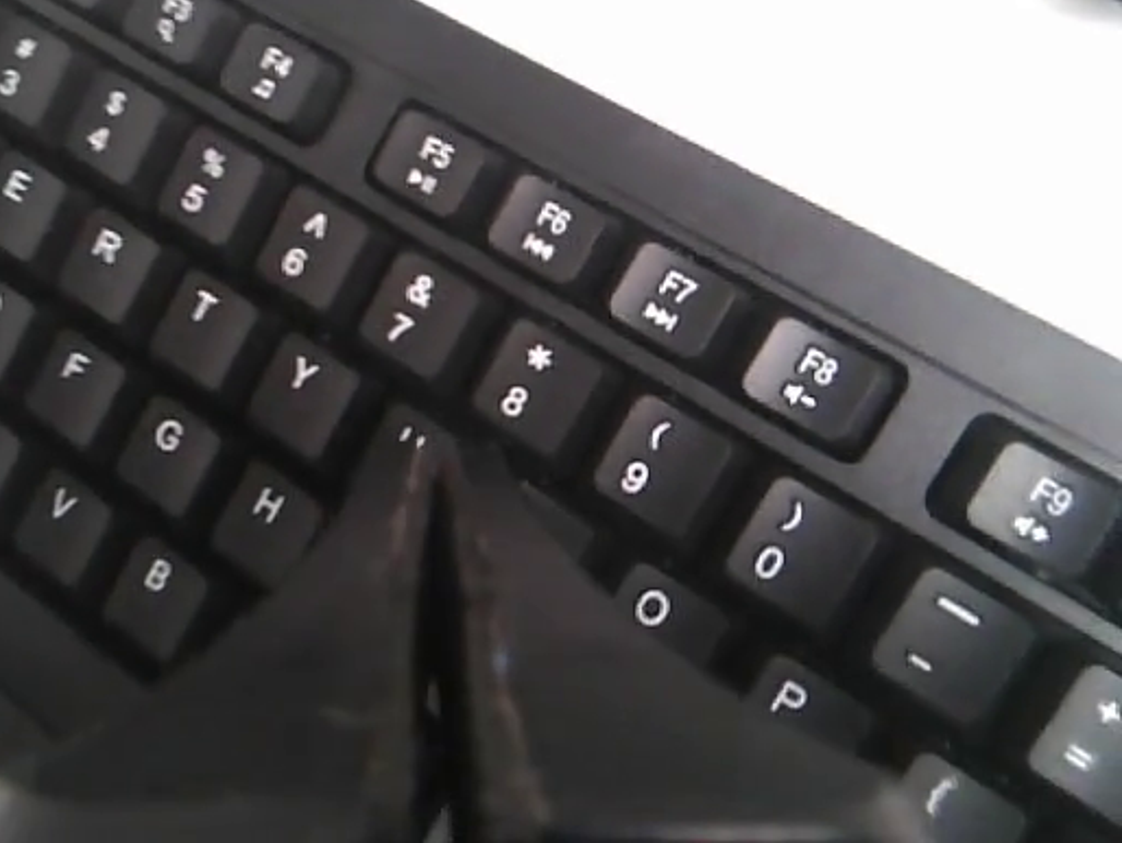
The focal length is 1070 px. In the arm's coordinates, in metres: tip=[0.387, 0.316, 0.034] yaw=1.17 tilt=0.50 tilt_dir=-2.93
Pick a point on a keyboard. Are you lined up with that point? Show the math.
Keyboard: pixel (134, 219)
Going straight down, the gripper lands at: (492, 530)
Offset right in the picture ≈ -0.059 m
Offset up in the picture ≈ 0.044 m
Picture right, in the arm's axes = (cos(yaw), sin(yaw)) = (cos(1.17), sin(1.17)) = (0.390, 0.921)
Picture up, in the arm's axes = (-sin(yaw), cos(yaw)) = (-0.921, 0.390)
Move = offset right · picture right + offset up · picture up = -0.059 · (0.390, 0.921) + 0.044 · (-0.921, 0.390) = (-0.064, -0.037) m
Goal = tip + move = (0.387, 0.316) + (-0.064, -0.037) = (0.323, 0.279) m
Length of the move = √((-0.064)² + (-0.037)²) = 0.074 m
Lined up (within 0.02 m)? 0.074 ≥ 0.02, so no
